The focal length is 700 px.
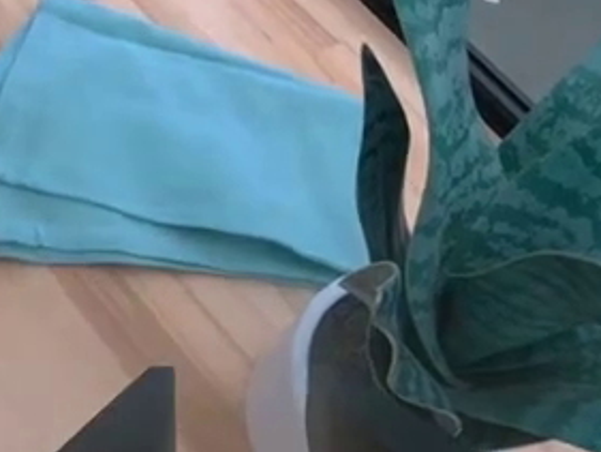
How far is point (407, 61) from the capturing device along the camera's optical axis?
466 millimetres

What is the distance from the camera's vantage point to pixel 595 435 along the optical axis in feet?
0.610

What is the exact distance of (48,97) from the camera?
352 millimetres

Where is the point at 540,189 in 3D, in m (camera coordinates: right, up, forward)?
(0.066, 0.010, 0.210)

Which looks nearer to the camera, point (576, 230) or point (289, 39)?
point (576, 230)

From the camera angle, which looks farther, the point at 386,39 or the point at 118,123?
the point at 386,39

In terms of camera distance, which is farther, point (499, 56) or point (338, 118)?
point (499, 56)

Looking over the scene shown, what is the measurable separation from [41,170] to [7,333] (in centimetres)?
8.5

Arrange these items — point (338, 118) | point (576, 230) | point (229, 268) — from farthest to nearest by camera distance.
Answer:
point (338, 118) > point (229, 268) > point (576, 230)

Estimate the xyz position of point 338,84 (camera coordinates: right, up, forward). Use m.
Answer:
(0.021, 0.086, 0.438)

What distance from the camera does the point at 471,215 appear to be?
21.1 cm

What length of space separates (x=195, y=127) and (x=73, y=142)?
66mm

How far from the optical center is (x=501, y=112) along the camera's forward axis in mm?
455

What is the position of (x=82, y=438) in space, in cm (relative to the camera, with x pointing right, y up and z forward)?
(-2.4, -2.4, 7.4)

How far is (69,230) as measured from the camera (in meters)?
0.327

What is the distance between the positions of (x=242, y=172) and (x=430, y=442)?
295 mm

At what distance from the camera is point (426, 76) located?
0.555 feet

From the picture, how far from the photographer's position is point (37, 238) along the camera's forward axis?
0.320 m

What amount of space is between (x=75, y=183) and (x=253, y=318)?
0.368 feet

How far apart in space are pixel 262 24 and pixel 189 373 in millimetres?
230

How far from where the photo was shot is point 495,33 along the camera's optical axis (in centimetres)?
180.4

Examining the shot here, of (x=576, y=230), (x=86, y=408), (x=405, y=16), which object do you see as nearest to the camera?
(x=405, y=16)

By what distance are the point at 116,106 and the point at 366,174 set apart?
206mm
